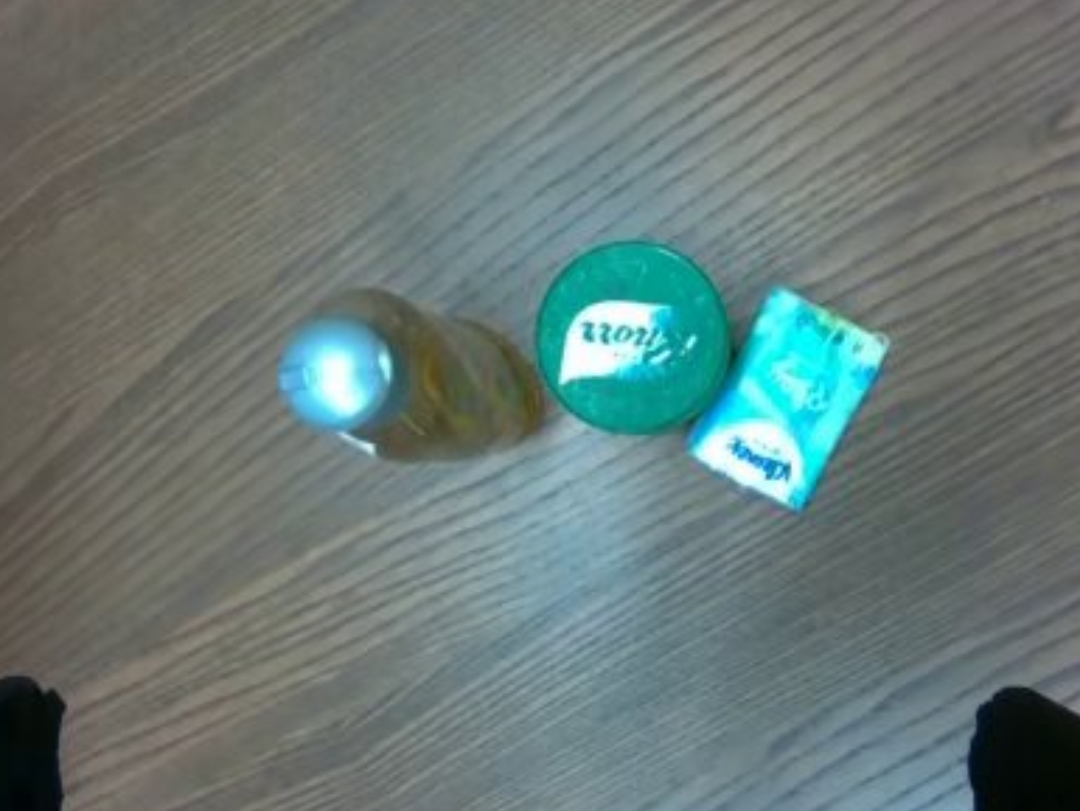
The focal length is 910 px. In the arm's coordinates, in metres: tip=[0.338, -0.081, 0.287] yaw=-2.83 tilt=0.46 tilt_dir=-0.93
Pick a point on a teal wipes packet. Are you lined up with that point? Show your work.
Teal wipes packet: pixel (767, 433)
Going straight down, the gripper lands at: (652, 484)
Gap right in the image ≈ 0.045 m
Gap up in the image ≈ 0.023 m
Image right, in the arm's axes = (cos(yaw), sin(yaw)) = (cos(-2.83), sin(-2.83)) = (-0.952, -0.307)
Image up, in the arm's axes = (-sin(yaw), cos(yaw)) = (0.307, -0.952)
Move = gap right × image right + gap up × image up = 0.045 × (-0.952, -0.307) + 0.023 × (0.307, -0.952) = (-0.036, -0.036) m
Goal = tip + move = (0.338, -0.081) + (-0.036, -0.036) = (0.302, -0.117) m
Distance to move = √((-0.036)² + (-0.036)²) = 0.051 m
Lined up (within 0.02 m)? 0.051 ≥ 0.02, so no
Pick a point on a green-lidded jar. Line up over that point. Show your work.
Green-lidded jar: pixel (632, 329)
Going straight down, the gripper lands at: (652, 484)
Gap right in the image ≈ -0.003 m
Gap up in the image ≈ 0.059 m
Image right, in the arm's axes = (cos(yaw), sin(yaw)) = (cos(-2.83), sin(-2.83)) = (-0.952, -0.307)
Image up, in the arm's axes = (-sin(yaw), cos(yaw)) = (0.307, -0.952)
Move = gap right × image right + gap up × image up = -0.003 × (-0.952, -0.307) + 0.059 × (0.307, -0.952) = (0.021, -0.055) m
Goal = tip + move = (0.338, -0.081) + (0.021, -0.055) = (0.359, -0.136) m
Distance to move = √(0.021² + (-0.055)²) = 0.059 m
Lined up before the move (within 0.02 m)? 0.059 ≥ 0.02, so no
